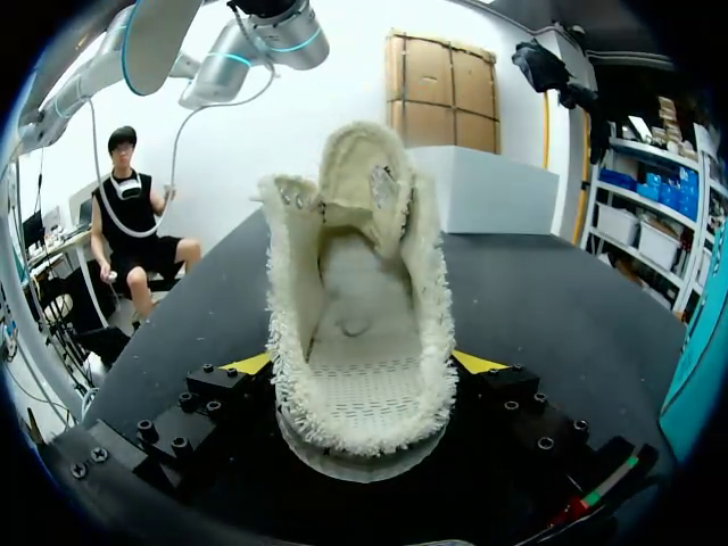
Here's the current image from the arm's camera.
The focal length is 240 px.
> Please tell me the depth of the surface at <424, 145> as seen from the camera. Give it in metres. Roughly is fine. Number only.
1.30
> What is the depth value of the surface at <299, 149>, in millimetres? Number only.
1356
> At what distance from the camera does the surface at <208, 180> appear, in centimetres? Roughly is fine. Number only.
133
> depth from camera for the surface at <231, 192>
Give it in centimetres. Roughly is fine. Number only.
140
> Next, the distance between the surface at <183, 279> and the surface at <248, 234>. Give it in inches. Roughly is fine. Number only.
6
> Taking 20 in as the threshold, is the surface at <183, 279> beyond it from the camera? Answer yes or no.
no
